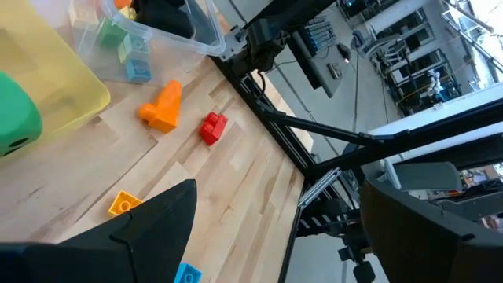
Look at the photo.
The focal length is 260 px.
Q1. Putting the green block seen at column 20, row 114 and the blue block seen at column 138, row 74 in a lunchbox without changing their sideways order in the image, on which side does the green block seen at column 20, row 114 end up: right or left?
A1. Left

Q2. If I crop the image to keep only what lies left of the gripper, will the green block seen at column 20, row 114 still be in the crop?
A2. Yes

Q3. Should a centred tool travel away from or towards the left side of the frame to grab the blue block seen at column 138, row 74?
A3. Towards

